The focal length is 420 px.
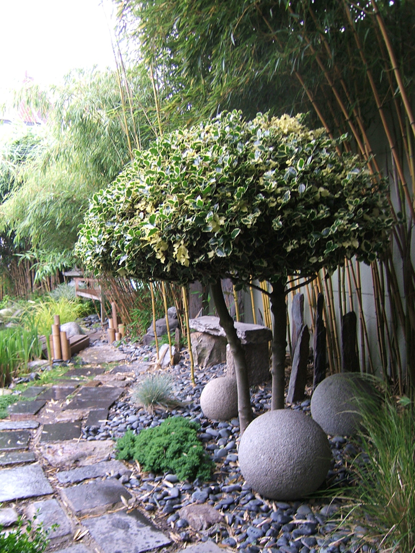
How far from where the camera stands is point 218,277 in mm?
1957

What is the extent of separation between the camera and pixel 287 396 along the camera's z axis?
274cm

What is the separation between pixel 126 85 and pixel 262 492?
3198 millimetres

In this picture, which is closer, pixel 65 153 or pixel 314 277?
pixel 314 277

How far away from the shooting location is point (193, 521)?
5.21ft

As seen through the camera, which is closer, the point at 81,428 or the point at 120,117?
the point at 81,428

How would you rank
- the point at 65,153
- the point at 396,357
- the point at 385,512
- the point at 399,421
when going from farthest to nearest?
the point at 65,153 > the point at 396,357 > the point at 399,421 > the point at 385,512

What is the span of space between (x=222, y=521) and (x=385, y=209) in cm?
146

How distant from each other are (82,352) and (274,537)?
364 centimetres

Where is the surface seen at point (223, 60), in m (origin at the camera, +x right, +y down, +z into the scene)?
(0.08, -1.07, 2.06)

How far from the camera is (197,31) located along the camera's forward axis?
2.09 m

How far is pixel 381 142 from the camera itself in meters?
2.51

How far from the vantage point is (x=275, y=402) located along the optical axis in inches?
84.5

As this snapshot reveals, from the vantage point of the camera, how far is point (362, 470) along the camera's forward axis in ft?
5.61

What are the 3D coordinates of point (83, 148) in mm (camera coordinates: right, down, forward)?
(-1191, -1224, 3986)

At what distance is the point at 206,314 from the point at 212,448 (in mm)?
2567

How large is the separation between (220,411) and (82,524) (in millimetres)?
1092

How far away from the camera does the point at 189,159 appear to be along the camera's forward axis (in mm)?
1754

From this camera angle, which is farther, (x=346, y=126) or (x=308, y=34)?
(x=346, y=126)

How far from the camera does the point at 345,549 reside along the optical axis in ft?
4.42

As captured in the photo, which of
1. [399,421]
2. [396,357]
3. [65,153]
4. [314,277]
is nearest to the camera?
[399,421]

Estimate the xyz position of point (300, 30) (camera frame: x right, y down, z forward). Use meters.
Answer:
(0.42, -1.13, 1.90)

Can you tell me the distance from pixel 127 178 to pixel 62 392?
2.01 meters
